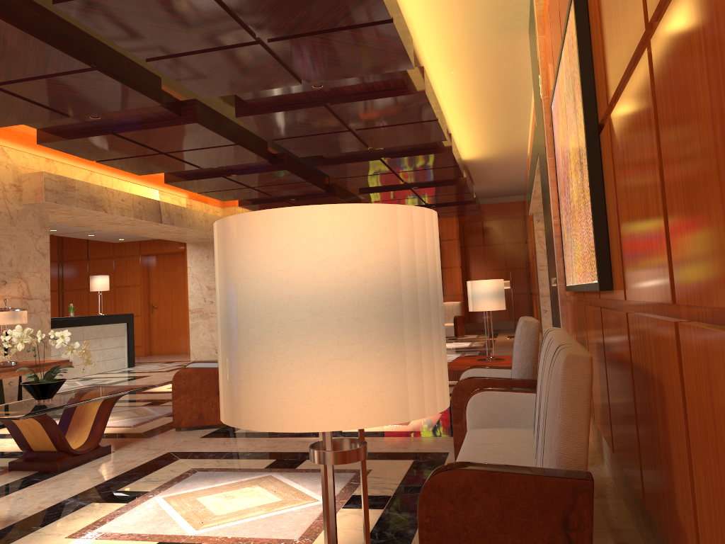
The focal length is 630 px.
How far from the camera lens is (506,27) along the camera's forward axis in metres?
7.21

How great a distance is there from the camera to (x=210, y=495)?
388 cm

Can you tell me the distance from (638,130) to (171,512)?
316 centimetres

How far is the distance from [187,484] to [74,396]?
1.65m

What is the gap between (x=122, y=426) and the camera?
6419 mm

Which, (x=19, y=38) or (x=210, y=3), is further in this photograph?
(x=19, y=38)

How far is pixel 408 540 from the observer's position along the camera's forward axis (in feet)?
9.78

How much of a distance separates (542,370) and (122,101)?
5.15 metres

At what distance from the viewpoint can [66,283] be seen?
1708 cm

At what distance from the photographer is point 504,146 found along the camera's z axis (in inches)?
517

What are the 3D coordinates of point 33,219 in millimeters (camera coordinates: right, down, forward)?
(-4639, -380, 8850)

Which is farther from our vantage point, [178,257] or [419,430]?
[178,257]

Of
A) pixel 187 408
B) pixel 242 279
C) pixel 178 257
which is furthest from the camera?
pixel 178 257

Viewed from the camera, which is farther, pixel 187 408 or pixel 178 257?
pixel 178 257

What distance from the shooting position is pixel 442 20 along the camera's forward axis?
6934 mm

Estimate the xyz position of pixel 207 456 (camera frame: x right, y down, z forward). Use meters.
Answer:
(-1.22, 1.64, 4.92)

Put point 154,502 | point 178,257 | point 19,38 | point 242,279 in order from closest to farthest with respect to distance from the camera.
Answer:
point 242,279 → point 154,502 → point 19,38 → point 178,257

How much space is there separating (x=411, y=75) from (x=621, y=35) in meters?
4.58

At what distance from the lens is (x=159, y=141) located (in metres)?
7.89

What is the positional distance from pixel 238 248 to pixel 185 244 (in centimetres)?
1613

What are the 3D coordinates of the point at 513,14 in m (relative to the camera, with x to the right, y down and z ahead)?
(1.66, -2.55, 6.89)

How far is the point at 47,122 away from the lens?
282 inches

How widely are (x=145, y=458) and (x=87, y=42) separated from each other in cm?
351
